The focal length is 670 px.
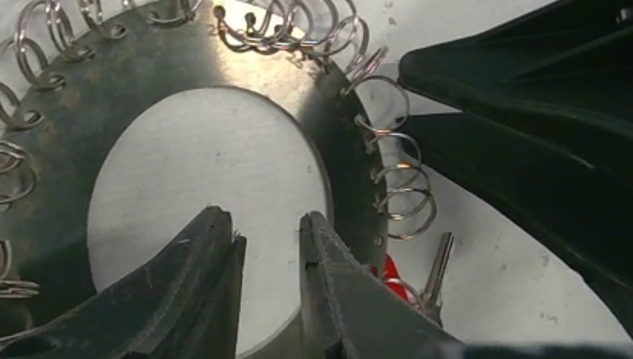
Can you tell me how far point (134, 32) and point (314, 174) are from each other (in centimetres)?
7.9

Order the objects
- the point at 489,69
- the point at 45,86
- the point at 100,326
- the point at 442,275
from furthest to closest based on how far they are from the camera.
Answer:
the point at 442,275
the point at 489,69
the point at 45,86
the point at 100,326

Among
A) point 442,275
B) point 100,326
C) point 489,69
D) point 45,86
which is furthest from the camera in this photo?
point 442,275

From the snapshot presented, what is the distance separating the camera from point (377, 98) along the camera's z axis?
24.9 cm

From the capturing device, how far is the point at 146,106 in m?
0.19

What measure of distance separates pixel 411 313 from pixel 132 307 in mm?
37

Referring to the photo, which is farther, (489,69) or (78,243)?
(489,69)

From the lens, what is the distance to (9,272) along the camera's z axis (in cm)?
16.6

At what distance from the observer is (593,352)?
3.4 cm

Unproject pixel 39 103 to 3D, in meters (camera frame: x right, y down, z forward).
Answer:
(-0.073, -0.020, 0.170)

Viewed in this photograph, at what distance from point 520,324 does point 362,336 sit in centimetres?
25.0

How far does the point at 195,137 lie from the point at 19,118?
0.171 feet

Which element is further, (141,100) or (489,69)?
(489,69)

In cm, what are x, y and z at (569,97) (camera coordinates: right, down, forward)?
(7.6, -2.5, 20.1)

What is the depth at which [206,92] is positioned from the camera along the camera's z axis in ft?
0.66

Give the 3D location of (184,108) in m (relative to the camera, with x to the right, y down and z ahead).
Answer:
(-0.040, -0.021, 0.197)

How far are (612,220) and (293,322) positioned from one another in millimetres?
106

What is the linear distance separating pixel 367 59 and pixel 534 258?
5.33 inches

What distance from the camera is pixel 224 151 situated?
0.21m

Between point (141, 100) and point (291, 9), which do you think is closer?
point (141, 100)

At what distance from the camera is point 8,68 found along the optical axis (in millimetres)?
165

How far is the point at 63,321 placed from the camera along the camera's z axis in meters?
0.08

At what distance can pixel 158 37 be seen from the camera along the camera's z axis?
0.19m
